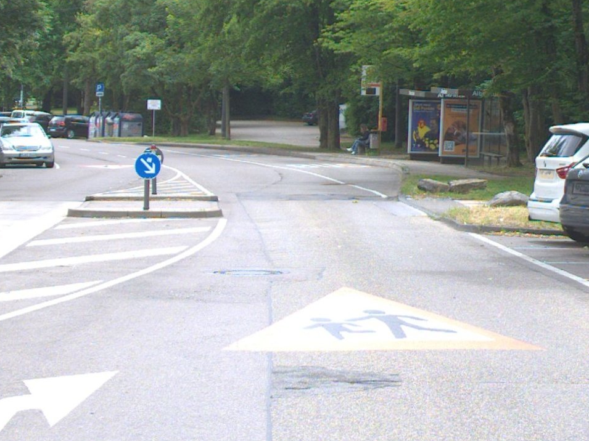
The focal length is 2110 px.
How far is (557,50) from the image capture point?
2049 inches

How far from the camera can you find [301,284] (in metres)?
19.7

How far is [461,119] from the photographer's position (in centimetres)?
6823

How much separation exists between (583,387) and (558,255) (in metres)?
12.3

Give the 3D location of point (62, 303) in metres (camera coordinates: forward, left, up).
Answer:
(17.41, 1.89, -0.68)

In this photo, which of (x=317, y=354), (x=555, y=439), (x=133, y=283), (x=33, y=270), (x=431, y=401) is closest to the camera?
(x=555, y=439)

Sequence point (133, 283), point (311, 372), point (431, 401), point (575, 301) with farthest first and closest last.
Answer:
point (133, 283) → point (575, 301) → point (311, 372) → point (431, 401)

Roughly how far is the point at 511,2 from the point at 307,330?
3499 cm

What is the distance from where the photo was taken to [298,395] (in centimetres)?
1198

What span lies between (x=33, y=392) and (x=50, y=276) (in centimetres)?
876

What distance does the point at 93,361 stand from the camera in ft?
43.7

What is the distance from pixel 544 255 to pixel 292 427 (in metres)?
14.1

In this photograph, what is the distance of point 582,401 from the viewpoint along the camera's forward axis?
11865 mm

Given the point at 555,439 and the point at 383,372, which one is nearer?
the point at 555,439

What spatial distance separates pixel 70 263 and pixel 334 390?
10.5m

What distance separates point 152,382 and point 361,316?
446 cm

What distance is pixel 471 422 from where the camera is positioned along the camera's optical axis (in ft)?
35.9

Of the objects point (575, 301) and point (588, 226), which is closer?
point (575, 301)

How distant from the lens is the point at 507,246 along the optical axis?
26.3m

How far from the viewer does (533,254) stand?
986 inches

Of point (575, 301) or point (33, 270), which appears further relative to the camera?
point (33, 270)

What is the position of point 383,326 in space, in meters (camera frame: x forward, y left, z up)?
(15.89, -0.67, -0.79)

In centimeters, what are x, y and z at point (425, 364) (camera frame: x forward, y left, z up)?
(1339, -83, -91)
